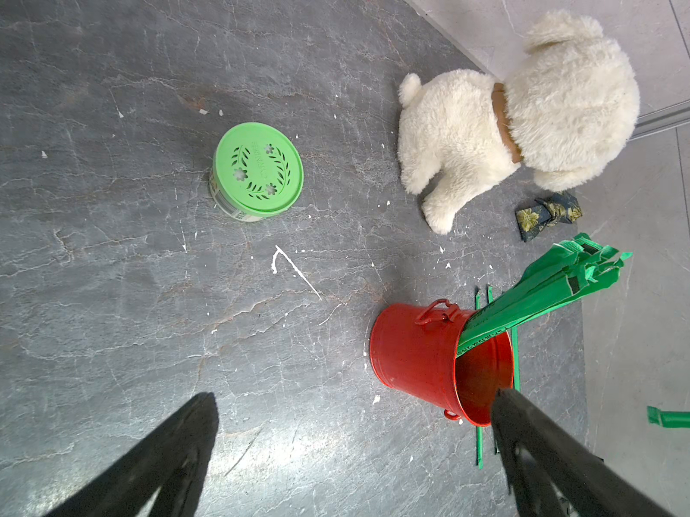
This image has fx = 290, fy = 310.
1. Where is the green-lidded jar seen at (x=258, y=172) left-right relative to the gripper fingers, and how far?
Something like 7.4 cm to the left.
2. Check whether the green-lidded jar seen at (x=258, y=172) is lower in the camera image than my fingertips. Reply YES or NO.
NO.
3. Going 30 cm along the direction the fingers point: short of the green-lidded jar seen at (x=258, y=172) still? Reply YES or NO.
NO
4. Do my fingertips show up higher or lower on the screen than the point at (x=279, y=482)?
The fingertips are higher in the photo.
